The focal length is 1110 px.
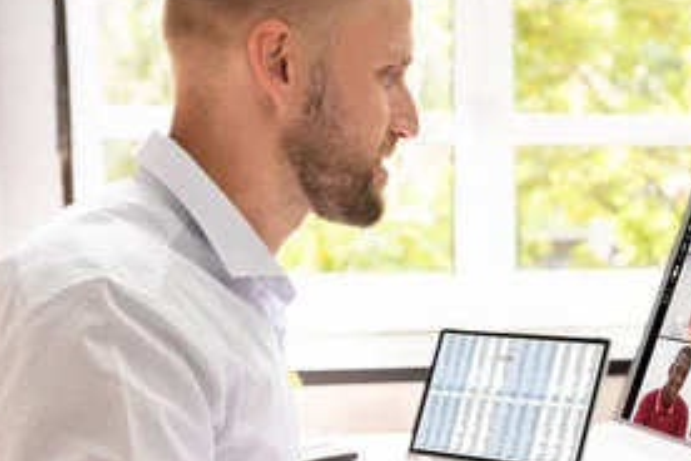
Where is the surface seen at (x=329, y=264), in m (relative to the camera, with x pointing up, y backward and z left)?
(-0.08, -2.50, 0.04)

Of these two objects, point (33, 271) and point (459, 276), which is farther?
point (459, 276)

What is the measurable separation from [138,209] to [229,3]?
8.5 inches

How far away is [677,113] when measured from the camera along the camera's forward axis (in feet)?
8.39

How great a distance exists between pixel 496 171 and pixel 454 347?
0.92 metres

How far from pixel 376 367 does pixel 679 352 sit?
95cm

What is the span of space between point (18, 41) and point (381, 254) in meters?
0.89

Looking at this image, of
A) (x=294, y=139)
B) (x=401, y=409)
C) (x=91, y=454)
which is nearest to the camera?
(x=91, y=454)

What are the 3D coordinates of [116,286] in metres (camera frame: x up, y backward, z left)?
(-0.04, -0.78, 0.16)

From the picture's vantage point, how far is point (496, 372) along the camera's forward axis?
1568mm

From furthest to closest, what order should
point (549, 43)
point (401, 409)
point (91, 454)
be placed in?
point (549, 43)
point (401, 409)
point (91, 454)

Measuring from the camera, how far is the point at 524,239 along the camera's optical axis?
2525 millimetres

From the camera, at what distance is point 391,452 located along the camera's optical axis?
1.64 metres

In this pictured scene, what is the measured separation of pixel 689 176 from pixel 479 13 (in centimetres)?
63

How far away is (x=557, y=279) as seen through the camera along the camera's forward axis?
253 centimetres

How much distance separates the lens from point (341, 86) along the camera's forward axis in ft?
3.43

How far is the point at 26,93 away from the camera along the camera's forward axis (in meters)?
2.32

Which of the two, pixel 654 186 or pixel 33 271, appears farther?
pixel 654 186

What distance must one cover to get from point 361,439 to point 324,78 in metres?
0.86

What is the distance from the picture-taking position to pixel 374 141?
1088mm

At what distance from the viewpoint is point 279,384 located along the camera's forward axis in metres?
0.94

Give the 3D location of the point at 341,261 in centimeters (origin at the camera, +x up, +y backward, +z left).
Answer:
(-7, -250, 1)

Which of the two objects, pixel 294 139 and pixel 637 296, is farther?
pixel 637 296
